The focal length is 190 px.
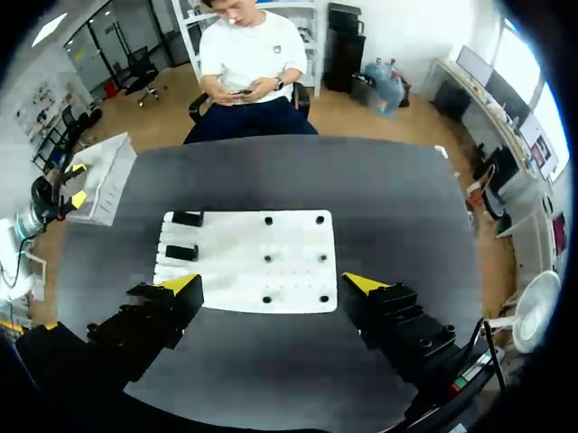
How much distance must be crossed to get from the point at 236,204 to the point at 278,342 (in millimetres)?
235

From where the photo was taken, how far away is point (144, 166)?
388 millimetres

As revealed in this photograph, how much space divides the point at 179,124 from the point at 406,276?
2.084m

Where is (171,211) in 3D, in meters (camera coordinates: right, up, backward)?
(-0.206, -0.002, -0.328)

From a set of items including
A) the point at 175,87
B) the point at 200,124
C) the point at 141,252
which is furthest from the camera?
the point at 175,87

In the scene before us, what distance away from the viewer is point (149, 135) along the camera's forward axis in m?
1.597

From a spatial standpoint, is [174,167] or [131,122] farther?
[131,122]

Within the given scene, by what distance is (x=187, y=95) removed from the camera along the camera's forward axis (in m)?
1.895

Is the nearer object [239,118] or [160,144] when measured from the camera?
[239,118]

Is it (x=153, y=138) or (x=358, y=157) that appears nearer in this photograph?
(x=358, y=157)

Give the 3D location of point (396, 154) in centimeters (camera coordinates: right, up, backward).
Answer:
(27.0, 12.7, -36.4)

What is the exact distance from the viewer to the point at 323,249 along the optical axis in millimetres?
280

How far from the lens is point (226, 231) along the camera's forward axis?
0.298 m

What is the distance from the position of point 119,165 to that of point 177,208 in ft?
0.740

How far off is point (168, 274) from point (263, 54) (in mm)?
881

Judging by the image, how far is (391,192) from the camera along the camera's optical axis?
323 mm

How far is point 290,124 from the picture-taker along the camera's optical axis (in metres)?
0.739

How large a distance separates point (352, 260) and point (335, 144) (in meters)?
0.240

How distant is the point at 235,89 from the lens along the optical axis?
76.9cm

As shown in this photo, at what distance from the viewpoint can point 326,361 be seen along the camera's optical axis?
8.22 inches

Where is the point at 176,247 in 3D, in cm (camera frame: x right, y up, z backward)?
(-15.9, -5.8, -26.5)

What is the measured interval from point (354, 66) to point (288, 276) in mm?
2093

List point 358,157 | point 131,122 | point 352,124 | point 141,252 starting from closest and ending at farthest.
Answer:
point 141,252, point 358,157, point 352,124, point 131,122
